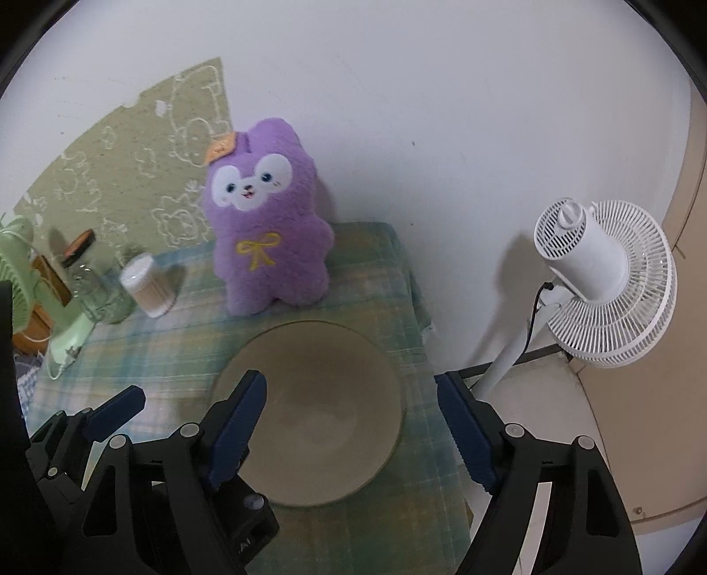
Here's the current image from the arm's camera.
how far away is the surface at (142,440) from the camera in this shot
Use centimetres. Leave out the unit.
19.2
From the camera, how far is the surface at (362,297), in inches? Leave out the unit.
11.4
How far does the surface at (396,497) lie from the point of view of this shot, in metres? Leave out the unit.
0.161
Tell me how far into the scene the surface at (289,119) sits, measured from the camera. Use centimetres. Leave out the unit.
27.0
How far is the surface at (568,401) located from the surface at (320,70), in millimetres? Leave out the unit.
1253
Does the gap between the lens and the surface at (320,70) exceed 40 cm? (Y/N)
N
